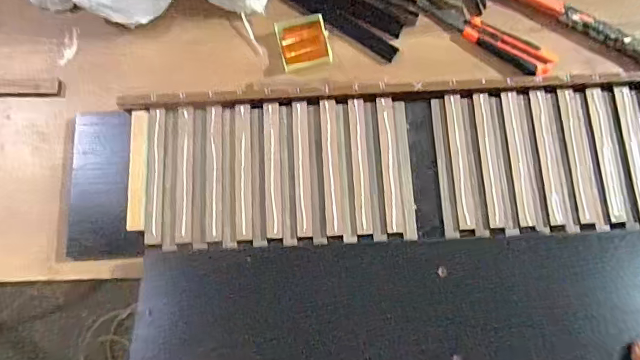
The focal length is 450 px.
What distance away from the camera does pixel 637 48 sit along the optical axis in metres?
0.59

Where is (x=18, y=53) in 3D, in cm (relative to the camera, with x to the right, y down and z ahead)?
(-42.1, -17.6, 62.4)

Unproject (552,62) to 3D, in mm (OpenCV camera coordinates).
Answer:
(311, -156, 596)

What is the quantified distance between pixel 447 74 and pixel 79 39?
51.2 centimetres

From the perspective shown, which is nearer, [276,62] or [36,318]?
[276,62]

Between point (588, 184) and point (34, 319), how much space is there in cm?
156.9

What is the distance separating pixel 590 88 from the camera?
1.921ft

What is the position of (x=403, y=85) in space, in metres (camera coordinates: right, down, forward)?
(0.108, -0.123, 0.577)

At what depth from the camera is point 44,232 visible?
22.35 inches

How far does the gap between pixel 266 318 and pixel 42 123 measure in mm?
393

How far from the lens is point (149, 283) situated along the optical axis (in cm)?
50.7

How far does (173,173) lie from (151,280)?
0.438 ft

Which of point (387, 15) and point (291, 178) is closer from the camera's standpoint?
point (291, 178)

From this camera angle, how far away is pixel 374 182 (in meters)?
0.56

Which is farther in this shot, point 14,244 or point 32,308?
point 32,308

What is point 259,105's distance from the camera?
57.8cm

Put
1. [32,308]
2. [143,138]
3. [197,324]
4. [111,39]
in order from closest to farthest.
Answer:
[197,324] → [143,138] → [111,39] → [32,308]

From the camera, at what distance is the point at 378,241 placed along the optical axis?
544mm

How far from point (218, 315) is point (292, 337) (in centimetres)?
9.1

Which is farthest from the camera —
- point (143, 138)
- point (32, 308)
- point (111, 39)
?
point (32, 308)

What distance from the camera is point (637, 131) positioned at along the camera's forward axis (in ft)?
1.89

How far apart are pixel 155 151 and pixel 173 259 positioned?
0.456 ft

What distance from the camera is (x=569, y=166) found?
1.845 ft
